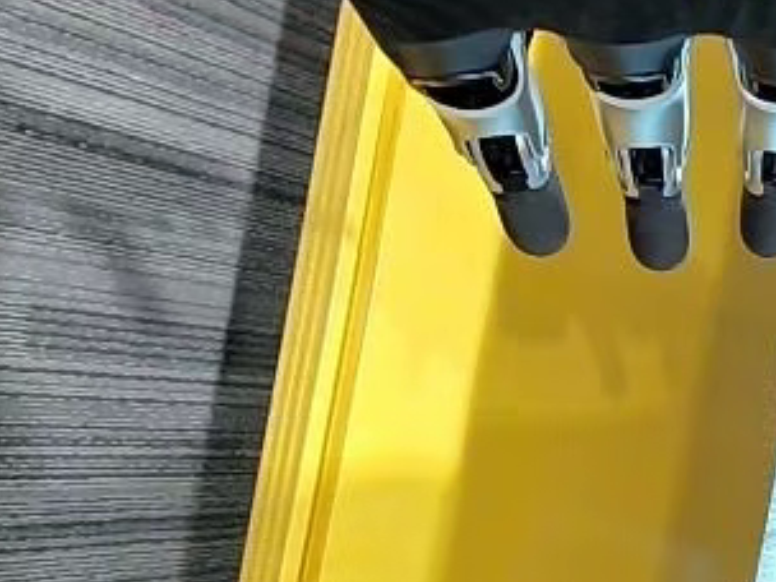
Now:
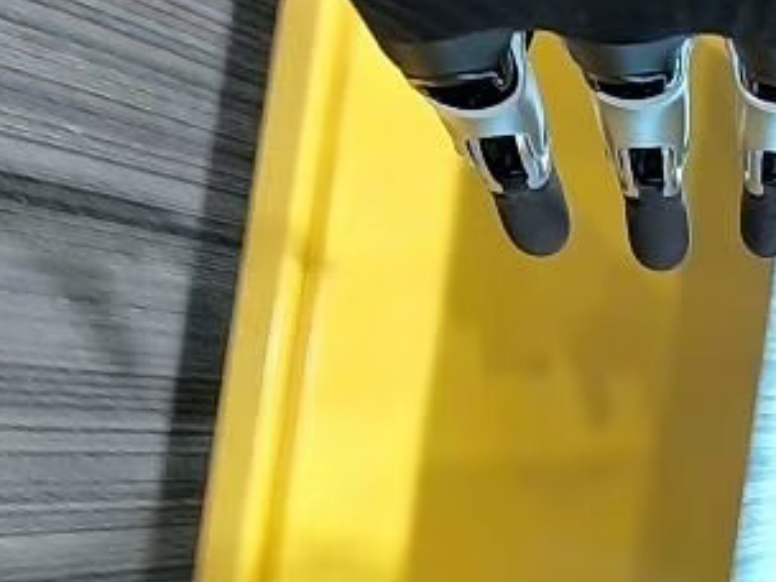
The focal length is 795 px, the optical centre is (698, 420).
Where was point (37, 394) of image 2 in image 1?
[91, 340]
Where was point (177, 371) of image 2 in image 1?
[228, 323]
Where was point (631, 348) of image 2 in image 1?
[672, 321]
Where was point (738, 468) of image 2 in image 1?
[769, 446]
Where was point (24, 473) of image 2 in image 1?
[76, 417]
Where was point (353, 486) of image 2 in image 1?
[401, 445]
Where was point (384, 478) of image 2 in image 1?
[430, 439]
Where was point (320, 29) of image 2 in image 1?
out of view
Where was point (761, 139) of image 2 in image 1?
on the gripper
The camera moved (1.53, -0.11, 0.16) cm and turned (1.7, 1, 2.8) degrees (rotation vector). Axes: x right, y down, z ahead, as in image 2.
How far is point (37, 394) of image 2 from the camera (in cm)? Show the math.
In image 1: (91, 340)
Lens distortion: small
Corrected for the turn = (91, 340) rotated by (-1.7, -1, -2.8) degrees = (67, 393)
Shift in x = 67 − 37 = 30 px
Pixels from centre = 67 − 698 = -631 px
Depth = (focal length × move right − pixels from centre × move ahead) / shift = (795 × 1.53 − (-631) × 0.16) / 30 = (1216.35 − (-100.96)) / 30 = 1317.31 / 30 = 43.9 cm
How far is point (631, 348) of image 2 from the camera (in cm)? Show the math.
In image 1: (672, 321)
Lens distortion: small
Corrected for the turn = (672, 321) rotated by (-1.7, -1, -2.8) degrees = (654, 347)
Shift in x = 654 − 631 = 23 px
Pixels from centre = 654 − 698 = -44 px
Depth = (focal length × move right − pixels from centre × move ahead) / shift = (795 × 1.53 − (-44) × 0.16) / 23 = (1216.35 − (-7.04)) / 23 = 1223.39 / 23 = 53.2 cm
